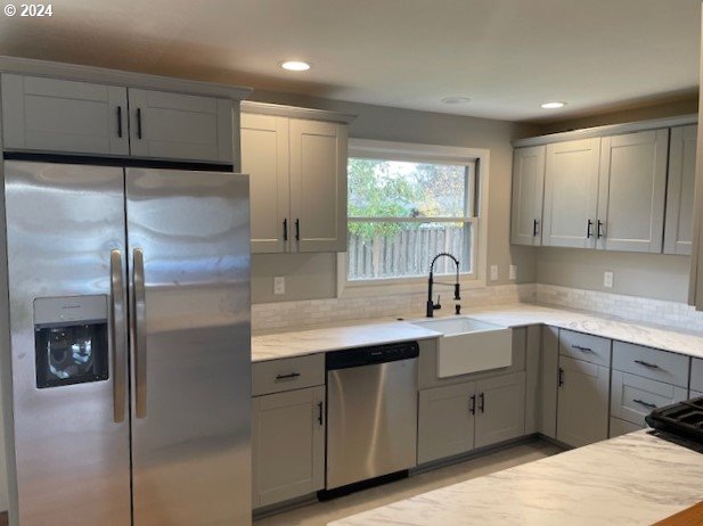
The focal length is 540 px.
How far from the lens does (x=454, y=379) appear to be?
3.36 metres

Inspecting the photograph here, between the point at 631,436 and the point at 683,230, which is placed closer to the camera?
the point at 631,436

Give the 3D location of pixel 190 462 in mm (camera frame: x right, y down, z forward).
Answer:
(-704, 876, 2381)

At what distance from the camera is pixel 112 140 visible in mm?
2242

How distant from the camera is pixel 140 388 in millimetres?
2213

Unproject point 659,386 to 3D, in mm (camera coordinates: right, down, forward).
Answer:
(1711, 688, 3021)

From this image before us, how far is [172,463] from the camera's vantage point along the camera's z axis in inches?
92.0

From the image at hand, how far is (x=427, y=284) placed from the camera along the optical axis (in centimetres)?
400

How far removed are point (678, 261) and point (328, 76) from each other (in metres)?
2.60

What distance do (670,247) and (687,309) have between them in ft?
1.61

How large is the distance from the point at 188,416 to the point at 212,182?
3.32ft

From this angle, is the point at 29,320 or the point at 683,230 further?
the point at 683,230

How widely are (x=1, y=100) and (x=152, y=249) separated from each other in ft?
2.53

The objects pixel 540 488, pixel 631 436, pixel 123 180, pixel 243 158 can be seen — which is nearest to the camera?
pixel 540 488

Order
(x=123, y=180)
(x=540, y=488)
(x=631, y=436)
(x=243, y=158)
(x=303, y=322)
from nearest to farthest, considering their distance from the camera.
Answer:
(x=540, y=488) → (x=631, y=436) → (x=123, y=180) → (x=243, y=158) → (x=303, y=322)

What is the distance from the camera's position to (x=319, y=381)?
114 inches

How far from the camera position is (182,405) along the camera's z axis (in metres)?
2.33

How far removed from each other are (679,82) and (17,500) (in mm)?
3788

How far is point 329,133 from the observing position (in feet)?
10.6

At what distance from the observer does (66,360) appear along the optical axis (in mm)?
2104

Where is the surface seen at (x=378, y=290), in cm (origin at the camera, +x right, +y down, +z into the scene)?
(19, 20, 382)

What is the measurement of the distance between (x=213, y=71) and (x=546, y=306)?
121 inches

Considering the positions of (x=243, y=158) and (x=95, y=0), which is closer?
(x=95, y=0)
